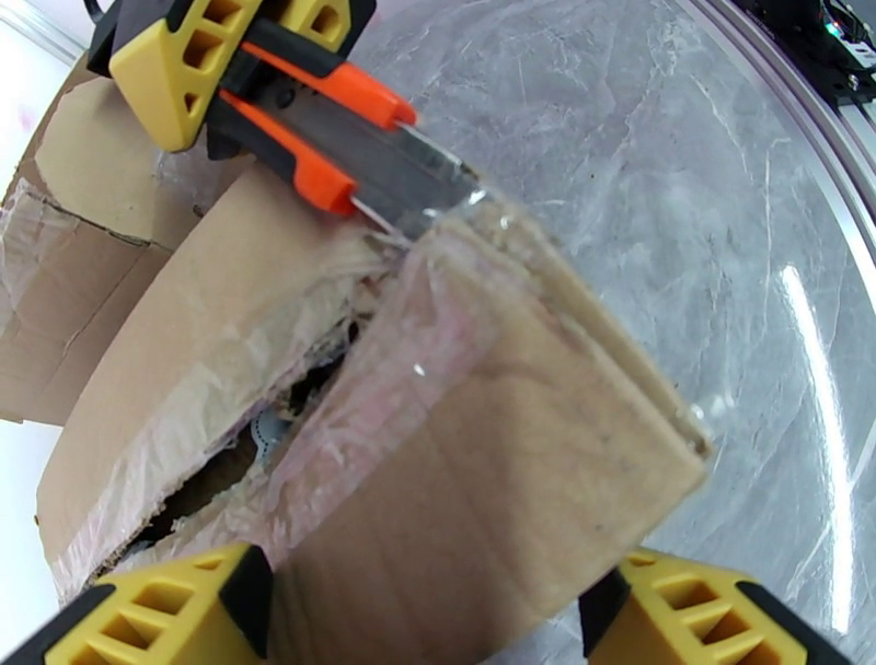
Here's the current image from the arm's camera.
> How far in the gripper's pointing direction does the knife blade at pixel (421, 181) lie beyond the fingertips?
3.1 cm.
